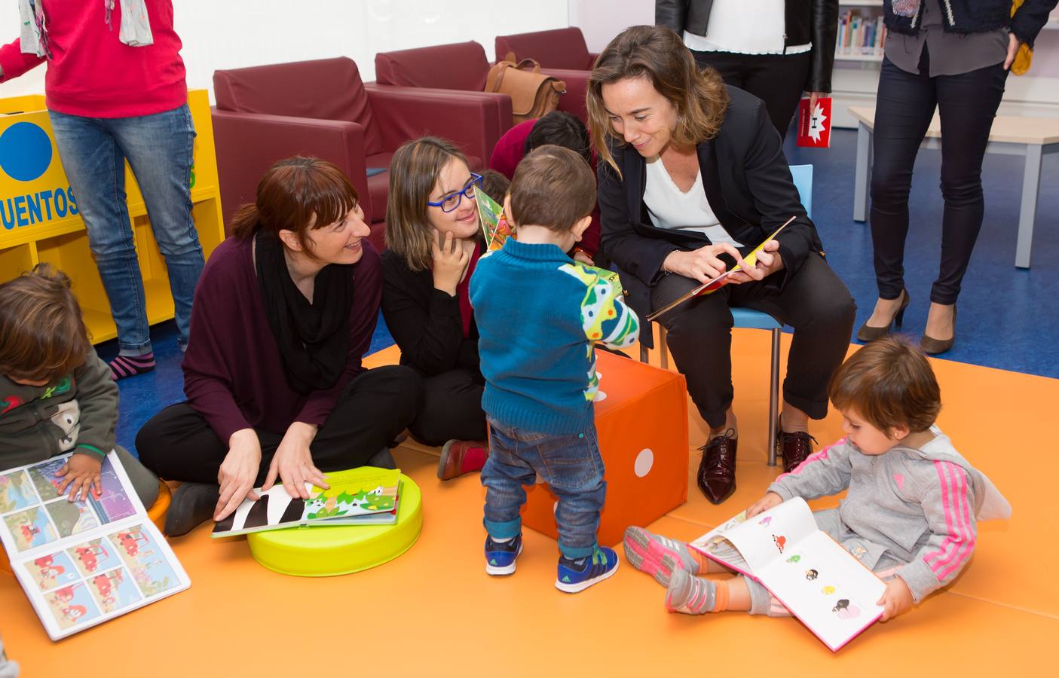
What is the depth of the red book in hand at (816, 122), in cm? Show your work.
Endpoints: (815, 98), (813, 147)
True size ≈ 15.5 cm
Size in the image = √((815 − 813)² + (147 − 98)²) = 49 px
Focal length ≈ 970 px
Distance = focal length × true size / size in the image = 970 × 15.5 / 49 = 306.8 cm
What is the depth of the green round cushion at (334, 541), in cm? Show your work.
Endpoints: (251, 554), (422, 498)
True size ≈ 37.3 cm
Size in the image = √((422 − 251)² + (554 − 498)²) = 180 px
Distance = focal length × true size / size in the image = 970 × 37.3 / 180 = 201.0 cm
